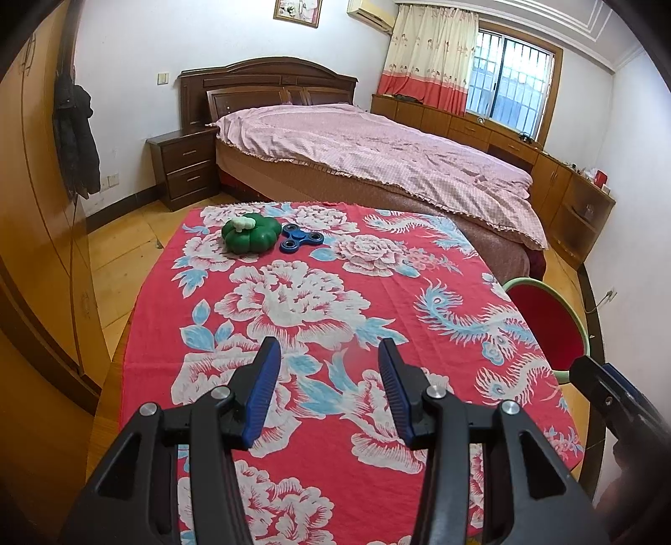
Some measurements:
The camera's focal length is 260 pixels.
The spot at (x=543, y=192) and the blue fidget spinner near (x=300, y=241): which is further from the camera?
The farther one is the spot at (x=543, y=192).
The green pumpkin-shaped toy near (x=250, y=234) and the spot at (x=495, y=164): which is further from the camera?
The farther one is the spot at (x=495, y=164).
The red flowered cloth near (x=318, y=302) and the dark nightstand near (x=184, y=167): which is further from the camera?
The farther one is the dark nightstand.
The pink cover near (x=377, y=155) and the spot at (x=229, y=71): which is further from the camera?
The farther one is the spot at (x=229, y=71).
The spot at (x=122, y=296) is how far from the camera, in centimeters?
Approximately 91.8 cm.
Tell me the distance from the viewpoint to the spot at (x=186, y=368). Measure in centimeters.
Looks like 22.4 cm.
